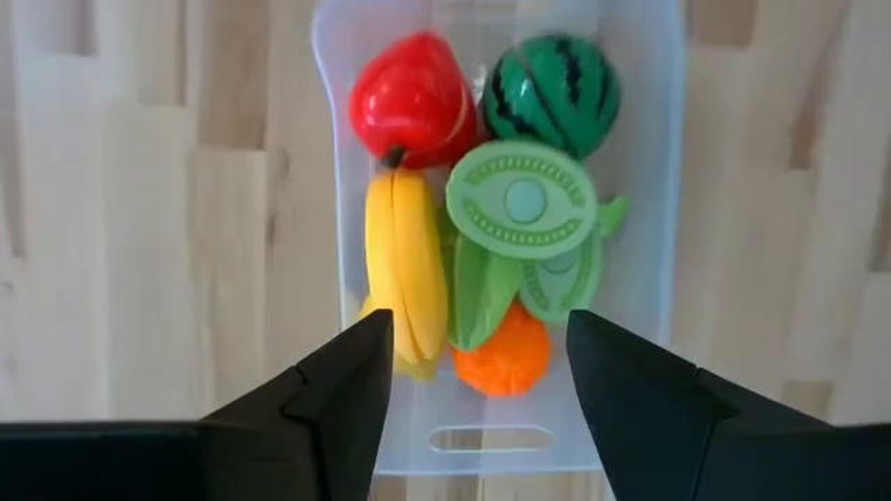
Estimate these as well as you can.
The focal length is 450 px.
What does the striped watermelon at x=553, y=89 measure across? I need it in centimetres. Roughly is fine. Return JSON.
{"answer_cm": 6}
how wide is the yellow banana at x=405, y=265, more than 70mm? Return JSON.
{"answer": false}
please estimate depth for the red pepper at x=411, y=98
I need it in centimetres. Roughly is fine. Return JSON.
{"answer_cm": 20}
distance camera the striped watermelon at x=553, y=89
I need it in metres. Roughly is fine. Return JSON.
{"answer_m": 0.19}
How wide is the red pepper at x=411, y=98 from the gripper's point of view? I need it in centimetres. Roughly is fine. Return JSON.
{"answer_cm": 6}
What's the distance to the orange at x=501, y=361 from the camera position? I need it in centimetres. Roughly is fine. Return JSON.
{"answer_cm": 23}
